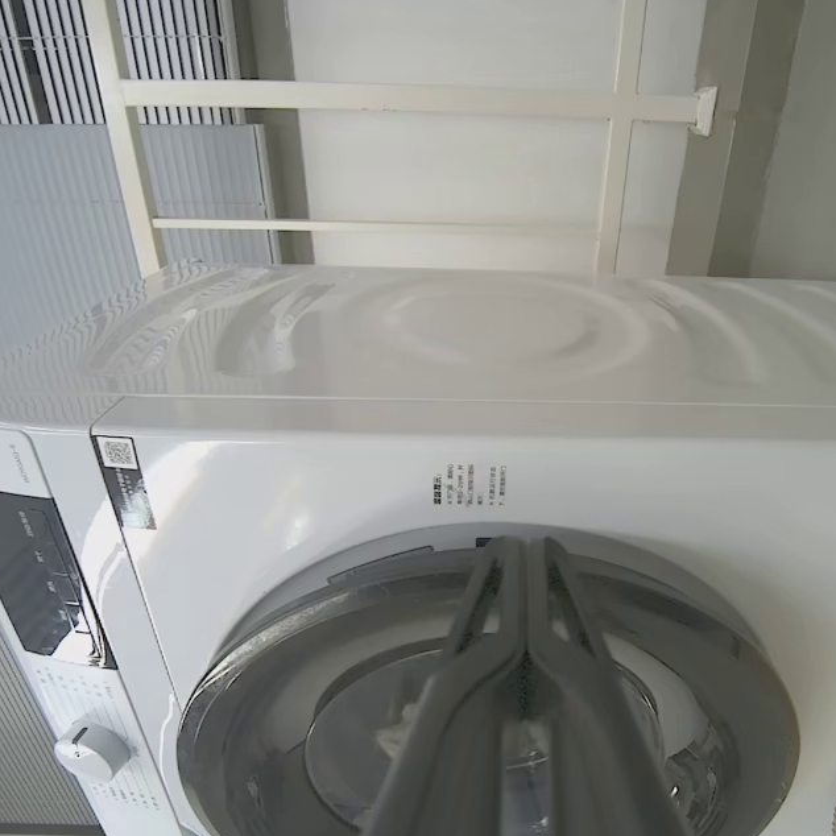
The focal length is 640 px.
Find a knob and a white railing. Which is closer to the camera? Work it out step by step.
Knob: pixel (92, 750), depth ≈ 49.1 cm
White railing: pixel (615, 104), depth ≈ 98.8 cm
Depths: 49.1 < 98.8
Answer: knob
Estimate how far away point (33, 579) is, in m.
0.429
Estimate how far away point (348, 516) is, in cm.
40.0
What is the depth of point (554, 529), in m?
0.403
